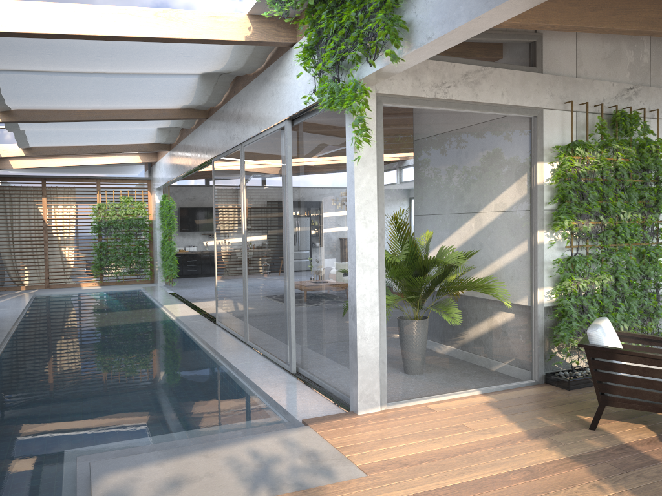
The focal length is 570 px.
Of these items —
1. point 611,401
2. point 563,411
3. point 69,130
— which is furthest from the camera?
point 69,130

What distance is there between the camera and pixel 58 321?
10500 millimetres

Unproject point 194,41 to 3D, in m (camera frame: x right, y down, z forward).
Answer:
(-1.30, -1.96, 5.45)

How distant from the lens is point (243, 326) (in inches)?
314

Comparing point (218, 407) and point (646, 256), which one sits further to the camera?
point (646, 256)

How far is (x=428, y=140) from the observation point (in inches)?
197

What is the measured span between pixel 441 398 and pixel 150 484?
2606mm

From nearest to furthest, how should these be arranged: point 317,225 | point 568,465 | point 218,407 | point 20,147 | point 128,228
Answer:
1. point 568,465
2. point 218,407
3. point 317,225
4. point 20,147
5. point 128,228

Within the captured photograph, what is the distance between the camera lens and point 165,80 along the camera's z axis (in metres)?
7.72

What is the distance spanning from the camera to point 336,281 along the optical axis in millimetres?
5272

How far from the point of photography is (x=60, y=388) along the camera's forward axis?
600 cm

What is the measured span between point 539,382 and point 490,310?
91 cm

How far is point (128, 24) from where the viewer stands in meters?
5.14

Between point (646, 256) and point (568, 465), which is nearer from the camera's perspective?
point (568, 465)

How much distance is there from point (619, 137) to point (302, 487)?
15.7 feet

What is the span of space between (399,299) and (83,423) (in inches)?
114

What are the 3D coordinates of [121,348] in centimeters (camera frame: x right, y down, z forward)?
(-292, 140, 799)

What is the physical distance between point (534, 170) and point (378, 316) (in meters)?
2.15

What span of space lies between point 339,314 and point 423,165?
154 cm

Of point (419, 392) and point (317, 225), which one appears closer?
point (419, 392)

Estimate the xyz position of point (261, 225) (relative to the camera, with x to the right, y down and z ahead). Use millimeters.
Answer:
(-856, -275, 7060)

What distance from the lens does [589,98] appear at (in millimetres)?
5683

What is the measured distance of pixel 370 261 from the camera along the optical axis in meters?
4.73
